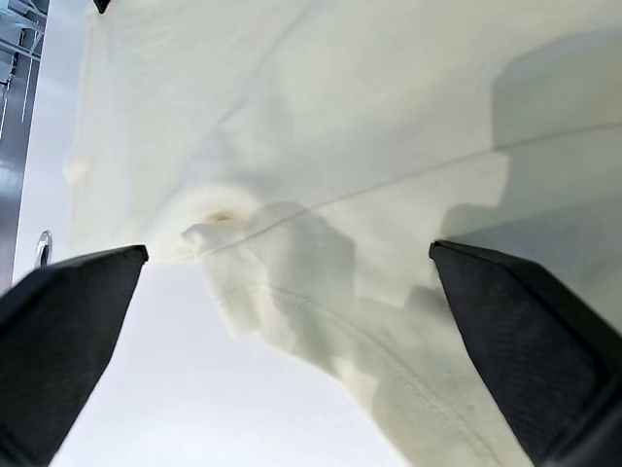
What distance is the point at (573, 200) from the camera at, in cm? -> 8.2 cm.
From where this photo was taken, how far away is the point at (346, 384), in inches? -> 4.2 in.
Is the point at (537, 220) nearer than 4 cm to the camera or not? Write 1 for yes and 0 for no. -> 0
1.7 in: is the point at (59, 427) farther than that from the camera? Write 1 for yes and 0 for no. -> 1
